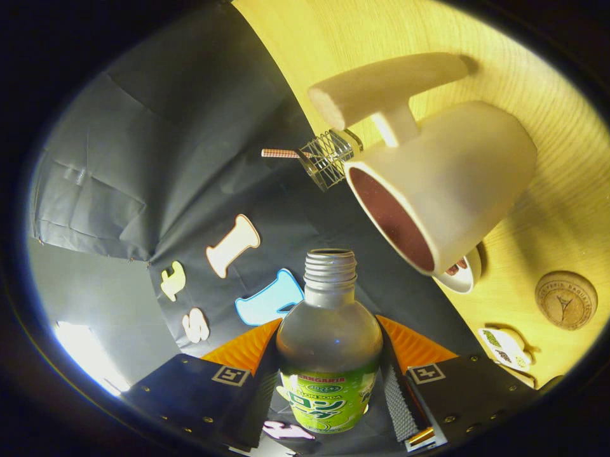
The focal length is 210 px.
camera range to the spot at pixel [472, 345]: 36.2 cm
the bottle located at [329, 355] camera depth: 8.5 cm
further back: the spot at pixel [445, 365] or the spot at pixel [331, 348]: The spot at pixel [331, 348]
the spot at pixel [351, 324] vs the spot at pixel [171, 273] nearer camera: The spot at pixel [351, 324]
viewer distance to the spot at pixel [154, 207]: 83.8 cm
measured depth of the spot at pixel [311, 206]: 68.7 cm
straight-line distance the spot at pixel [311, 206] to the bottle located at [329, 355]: 62.2 cm
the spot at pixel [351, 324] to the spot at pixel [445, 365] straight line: 5.5 cm
